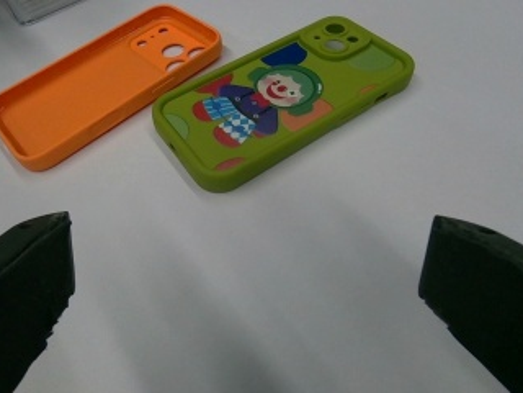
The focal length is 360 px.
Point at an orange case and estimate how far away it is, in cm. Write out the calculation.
Location: (56, 110)
Edge pixels: (5, 142), (203, 23)
Apparent span = √((203 - 5)² + (142 - 23)²) = 231 px
True span ≈ 15.5 cm
Depth = focal length × true span / apparent span = 360 × 15.5 / 231 = 24.2 cm
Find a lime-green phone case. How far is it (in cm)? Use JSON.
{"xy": [241, 117], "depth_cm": 19.8}
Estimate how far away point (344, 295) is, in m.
0.15
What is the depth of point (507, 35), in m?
0.23
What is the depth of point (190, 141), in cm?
19.2
